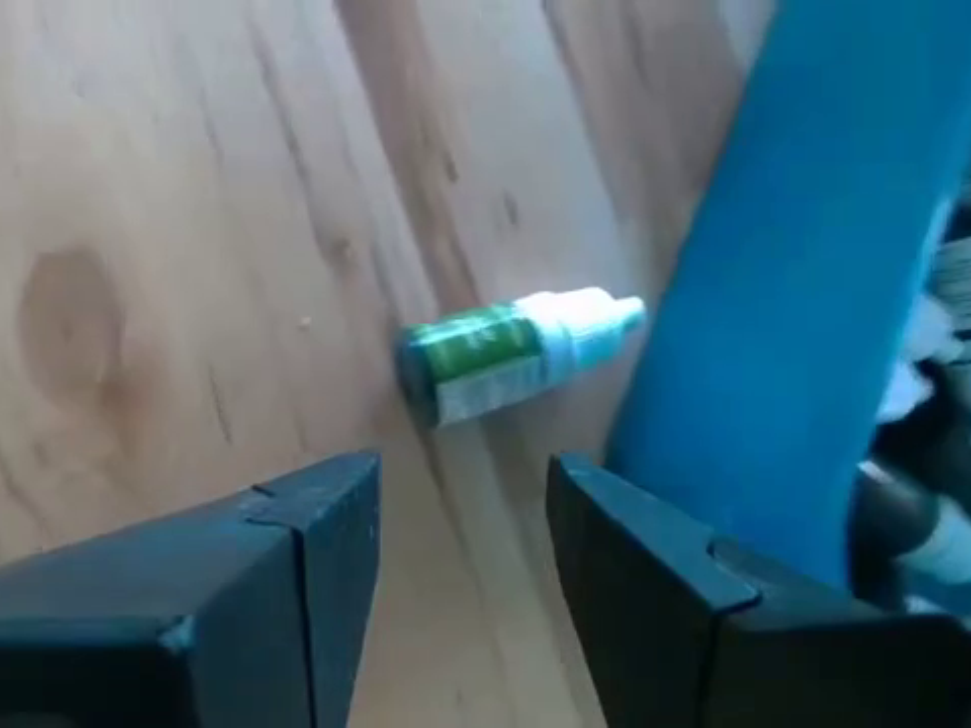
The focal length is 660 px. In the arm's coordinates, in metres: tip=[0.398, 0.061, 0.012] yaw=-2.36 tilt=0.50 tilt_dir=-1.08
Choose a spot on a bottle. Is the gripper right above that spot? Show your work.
Bottle: pixel (504, 350)
Spot straight below the gripper: (448, 470)
Gap right in the picture ≈ 0.006 m
Gap up in the picture ≈ 0.021 m
Picture right, in the arm's axes = (cos(yaw), sin(yaw)) = (cos(-2.36), sin(-2.36)) = (-0.710, -0.704)
Picture up, in the arm's axes = (-sin(yaw), cos(yaw)) = (0.704, -0.710)
Move = gap right × picture right + gap up × picture up = 0.006 × (-0.710, -0.704) + 0.021 × (0.704, -0.710) = (0.011, -0.019) m
New position = tip + move = (0.398, 0.061) + (0.011, -0.019) = (0.409, 0.042) m
Length of the move = √(0.011² + (-0.019)²) = 0.022 m
Lined up (within 0.02 m)? 0.022 ≥ 0.02, so no
